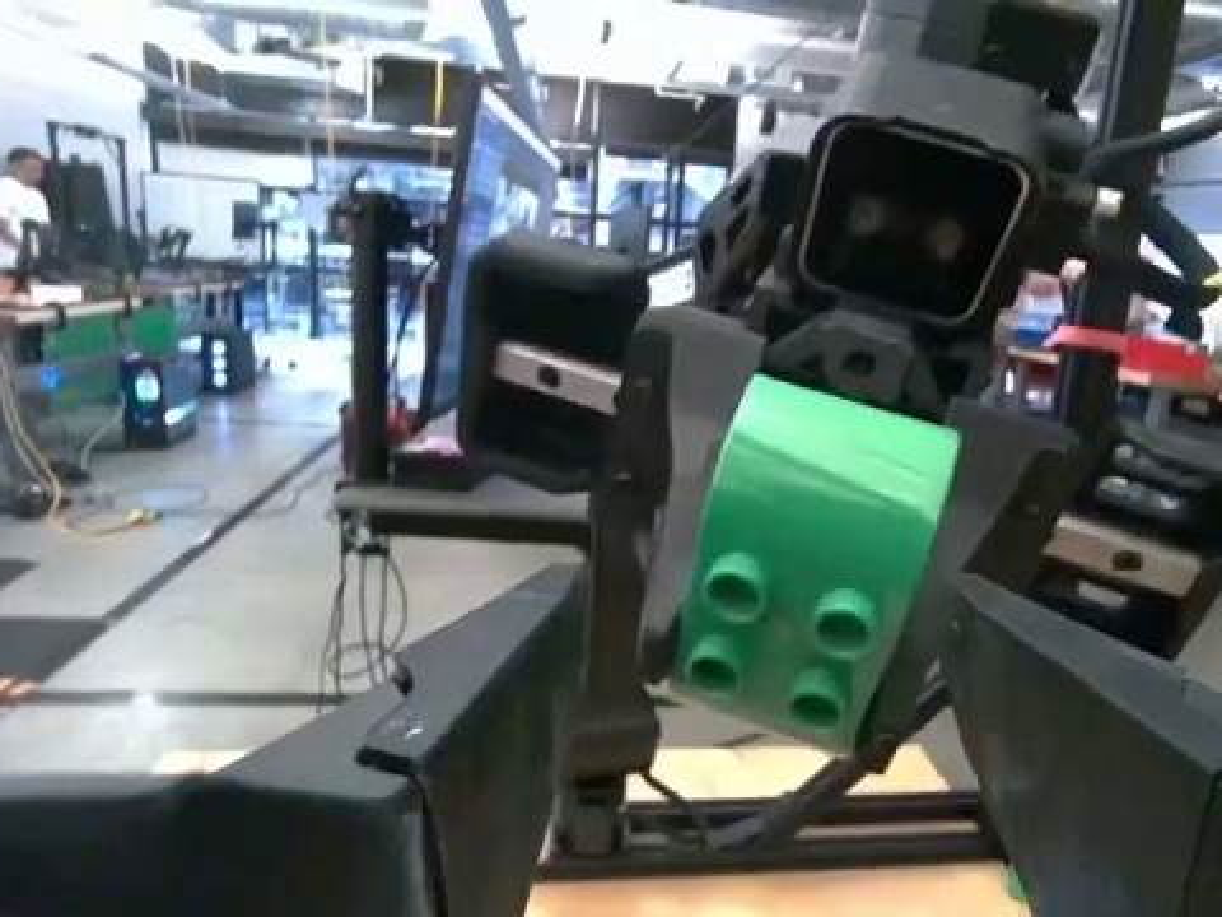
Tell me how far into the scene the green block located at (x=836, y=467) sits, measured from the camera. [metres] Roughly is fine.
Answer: 0.12 metres
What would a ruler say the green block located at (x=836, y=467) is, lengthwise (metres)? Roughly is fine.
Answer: 0.05 metres
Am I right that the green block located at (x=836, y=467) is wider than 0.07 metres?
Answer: No
